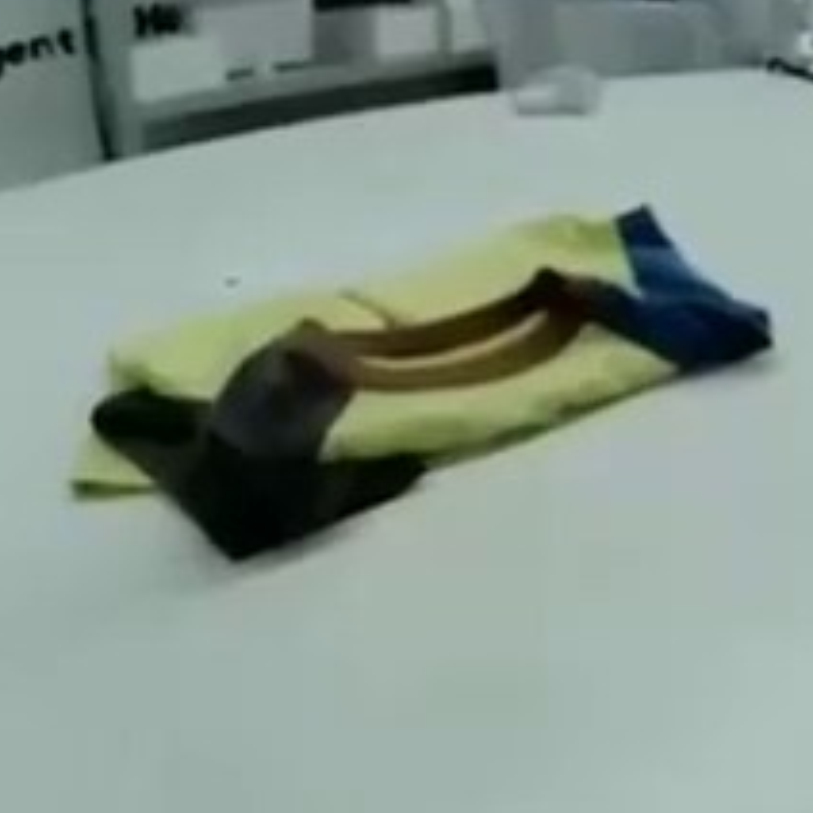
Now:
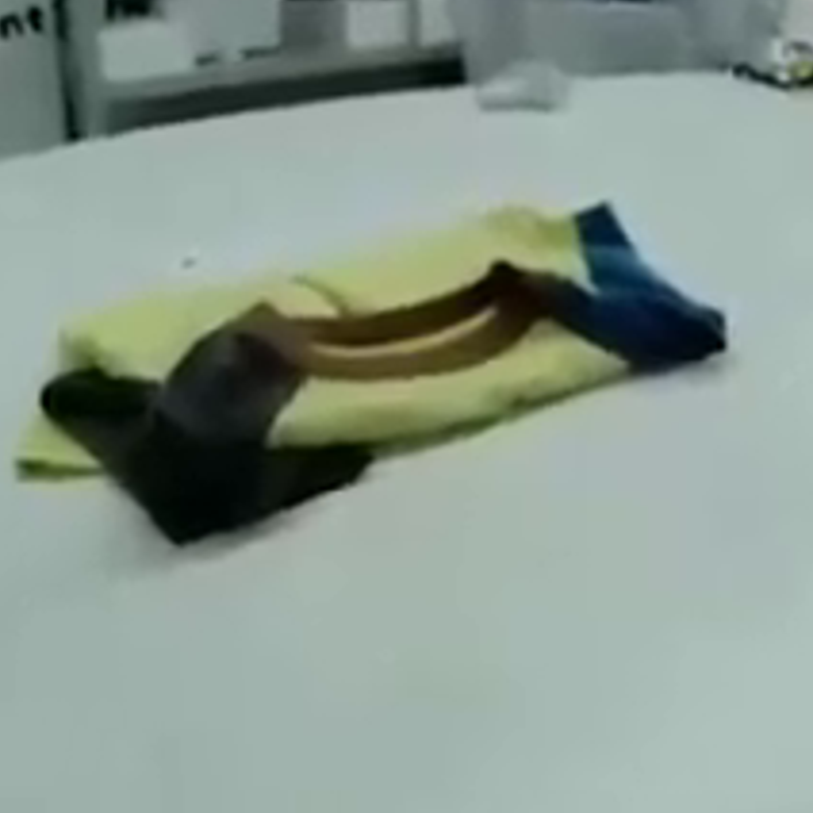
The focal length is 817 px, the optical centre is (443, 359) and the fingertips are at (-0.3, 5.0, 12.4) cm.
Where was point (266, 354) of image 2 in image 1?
[314, 370]
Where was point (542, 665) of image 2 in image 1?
[594, 669]
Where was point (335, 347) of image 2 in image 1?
[382, 359]
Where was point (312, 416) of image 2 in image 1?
[364, 429]
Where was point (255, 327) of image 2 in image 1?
[301, 344]
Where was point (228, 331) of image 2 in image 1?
[275, 349]
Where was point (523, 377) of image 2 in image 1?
[571, 383]
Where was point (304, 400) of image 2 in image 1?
[355, 414]
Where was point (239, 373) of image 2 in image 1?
[288, 391]
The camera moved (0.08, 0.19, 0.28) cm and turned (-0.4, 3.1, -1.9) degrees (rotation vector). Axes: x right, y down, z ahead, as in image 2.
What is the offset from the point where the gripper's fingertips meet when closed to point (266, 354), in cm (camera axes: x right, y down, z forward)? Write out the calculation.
In image 1: (314, 370)
Lens distortion: small
Without the rotation = (314, 370) rotated by (0.4, -3.1, 1.9) degrees = (268, 359)
Shift in y = 359 - 354 = 5 px, too small to triangulate
Depth: about 33.3 cm
Right of the camera = (x - centre x) * depth / focal length = (266 - 443) * 33.3 / 817 = -7.2 cm
Down from the camera = (y - centre y) * depth / focal length = (354 - 359) * 33.3 / 817 = -0.2 cm
From the fingertips = (right, down, depth) - fingertips = (-7.2, -0.2, 33.3) - (-0.3, 5.0, 12.4) = (-6.9, -5.2, 20.9) cm
Would closing now pinch that exact spot? no
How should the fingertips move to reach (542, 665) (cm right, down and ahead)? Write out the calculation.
In image 1: (594, 669)
Lens distortion: too large to triangulate
Depth: about 22.7 cm
Right of the camera: about 2.9 cm
Down from the camera: about 9.0 cm
From the fingertips = (right, down, depth) - fingertips = (2.9, 9.0, 22.7) - (-0.3, 5.0, 12.4) = (3.2, 4.0, 10.3) cm
Would closing now pinch that exact spot? no
